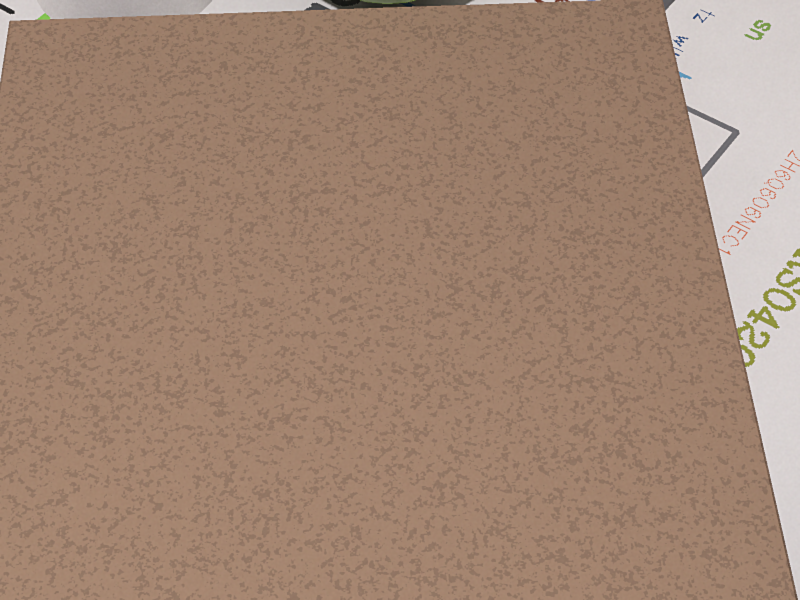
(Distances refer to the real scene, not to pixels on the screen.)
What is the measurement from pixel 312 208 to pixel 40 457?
11.0 cm

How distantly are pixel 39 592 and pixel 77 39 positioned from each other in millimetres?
200

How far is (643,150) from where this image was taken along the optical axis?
1.619ft

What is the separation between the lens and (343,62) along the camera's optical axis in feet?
1.70

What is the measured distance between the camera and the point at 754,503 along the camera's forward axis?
0.42m

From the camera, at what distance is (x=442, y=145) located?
49.5 centimetres

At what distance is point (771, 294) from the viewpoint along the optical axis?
49.4 centimetres

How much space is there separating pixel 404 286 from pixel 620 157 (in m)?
0.08

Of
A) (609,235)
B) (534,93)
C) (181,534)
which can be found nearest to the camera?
(181,534)

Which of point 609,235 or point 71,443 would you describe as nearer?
point 71,443

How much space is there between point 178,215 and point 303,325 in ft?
0.18

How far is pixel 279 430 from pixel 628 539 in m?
0.10

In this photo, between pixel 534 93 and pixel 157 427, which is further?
pixel 534 93

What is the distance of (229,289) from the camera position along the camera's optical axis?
18.11 inches

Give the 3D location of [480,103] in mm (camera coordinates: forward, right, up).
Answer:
(506, 25, 61)

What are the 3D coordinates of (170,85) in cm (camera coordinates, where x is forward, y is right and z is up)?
(51.2, -7.2, 6.7)

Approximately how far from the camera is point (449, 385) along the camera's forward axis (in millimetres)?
439

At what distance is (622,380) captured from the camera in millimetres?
440

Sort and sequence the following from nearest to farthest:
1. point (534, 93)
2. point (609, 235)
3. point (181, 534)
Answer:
point (181, 534), point (609, 235), point (534, 93)

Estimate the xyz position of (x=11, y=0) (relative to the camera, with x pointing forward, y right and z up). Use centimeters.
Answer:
(57.8, -13.8, 10.6)

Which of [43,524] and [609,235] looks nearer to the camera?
[43,524]

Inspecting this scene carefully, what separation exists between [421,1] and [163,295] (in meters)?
0.17

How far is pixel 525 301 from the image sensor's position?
0.46 m
